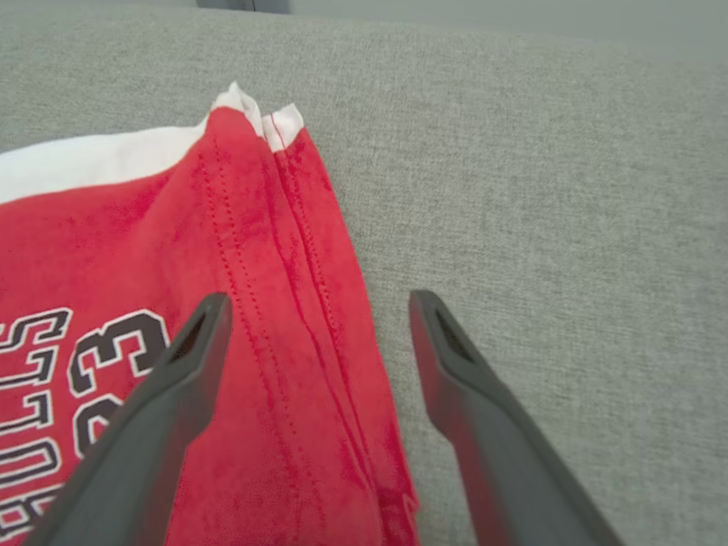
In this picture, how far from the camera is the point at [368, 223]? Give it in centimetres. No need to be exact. That's 16 centimetres.
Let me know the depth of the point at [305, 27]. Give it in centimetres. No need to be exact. The depth is 22 centimetres.
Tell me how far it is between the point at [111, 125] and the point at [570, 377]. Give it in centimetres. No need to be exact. My estimate is 19 centimetres.
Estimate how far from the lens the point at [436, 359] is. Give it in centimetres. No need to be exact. Roughly 9 centimetres.
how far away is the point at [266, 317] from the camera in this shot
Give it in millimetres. 126 millimetres, roughly.
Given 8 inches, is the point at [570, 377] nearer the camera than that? Yep
